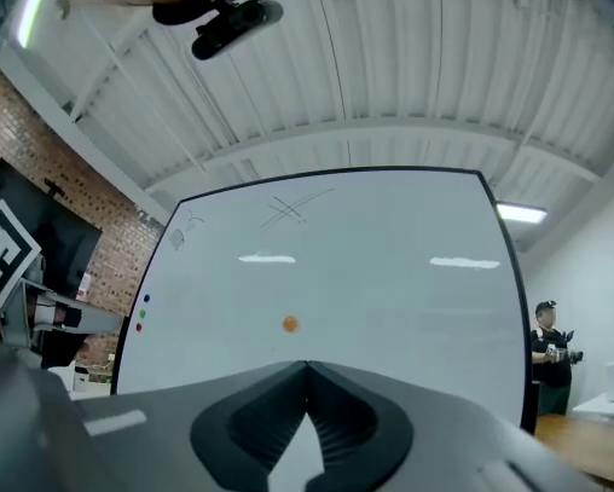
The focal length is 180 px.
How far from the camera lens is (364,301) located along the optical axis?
340mm

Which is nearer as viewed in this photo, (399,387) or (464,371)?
(399,387)

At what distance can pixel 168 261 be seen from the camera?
0.583m

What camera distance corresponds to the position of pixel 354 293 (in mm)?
354

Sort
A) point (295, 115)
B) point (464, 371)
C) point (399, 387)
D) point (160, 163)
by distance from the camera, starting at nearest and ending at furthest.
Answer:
point (399, 387)
point (464, 371)
point (295, 115)
point (160, 163)

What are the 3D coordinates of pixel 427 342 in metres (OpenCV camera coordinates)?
(0.220, 0.170, 0.266)

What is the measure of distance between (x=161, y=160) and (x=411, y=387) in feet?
9.191

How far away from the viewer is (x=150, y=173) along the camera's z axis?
1.981m

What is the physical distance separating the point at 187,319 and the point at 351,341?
435 mm

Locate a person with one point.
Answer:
(550, 348)

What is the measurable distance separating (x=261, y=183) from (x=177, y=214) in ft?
1.443

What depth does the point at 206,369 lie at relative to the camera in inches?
13.56

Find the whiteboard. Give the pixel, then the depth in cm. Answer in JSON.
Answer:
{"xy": [393, 300], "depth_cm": 32.5}

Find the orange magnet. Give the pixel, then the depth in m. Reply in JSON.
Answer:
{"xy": [290, 324], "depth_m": 0.354}

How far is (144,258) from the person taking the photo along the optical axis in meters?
2.060

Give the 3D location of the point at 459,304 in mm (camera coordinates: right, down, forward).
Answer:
(299, 105, 281)

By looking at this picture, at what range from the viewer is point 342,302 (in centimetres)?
35.1

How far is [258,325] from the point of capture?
0.372 m

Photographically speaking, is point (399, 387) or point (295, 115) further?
point (295, 115)

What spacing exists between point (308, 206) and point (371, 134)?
1.373 m
